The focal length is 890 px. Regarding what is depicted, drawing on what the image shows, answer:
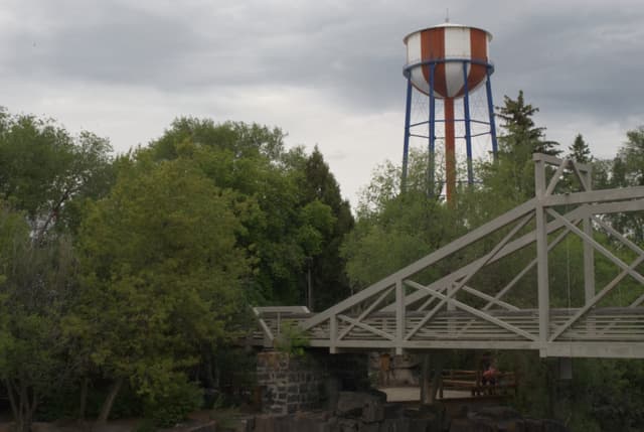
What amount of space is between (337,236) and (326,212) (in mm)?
3312

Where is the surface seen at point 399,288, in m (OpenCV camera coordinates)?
(2.30, 2.13, 26.23)

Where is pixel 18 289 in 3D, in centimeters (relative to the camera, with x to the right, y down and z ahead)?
(-839, 203, 2464)

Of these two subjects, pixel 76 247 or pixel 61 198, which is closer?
pixel 76 247

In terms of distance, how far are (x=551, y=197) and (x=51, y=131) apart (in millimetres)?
25373

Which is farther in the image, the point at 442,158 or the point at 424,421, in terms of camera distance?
the point at 442,158

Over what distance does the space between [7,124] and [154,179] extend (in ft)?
57.3

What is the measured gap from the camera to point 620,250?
1563 inches

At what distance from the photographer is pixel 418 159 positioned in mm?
36188

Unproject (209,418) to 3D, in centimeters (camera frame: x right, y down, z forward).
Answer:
(-339, 611, 2689)

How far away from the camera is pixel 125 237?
26125 mm

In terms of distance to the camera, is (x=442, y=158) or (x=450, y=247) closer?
(x=450, y=247)

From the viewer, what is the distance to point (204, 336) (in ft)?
85.1

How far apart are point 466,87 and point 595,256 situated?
14318 mm

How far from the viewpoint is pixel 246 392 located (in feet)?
104

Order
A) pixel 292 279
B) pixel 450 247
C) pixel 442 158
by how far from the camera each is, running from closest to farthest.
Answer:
pixel 450 247 → pixel 442 158 → pixel 292 279

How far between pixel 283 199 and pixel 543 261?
22.5 m

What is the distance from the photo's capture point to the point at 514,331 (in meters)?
23.1

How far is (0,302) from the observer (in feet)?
78.6

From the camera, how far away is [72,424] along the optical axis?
2581 centimetres

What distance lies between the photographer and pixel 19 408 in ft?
84.7

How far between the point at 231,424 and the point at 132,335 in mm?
4077

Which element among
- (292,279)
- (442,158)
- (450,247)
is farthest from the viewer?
(292,279)
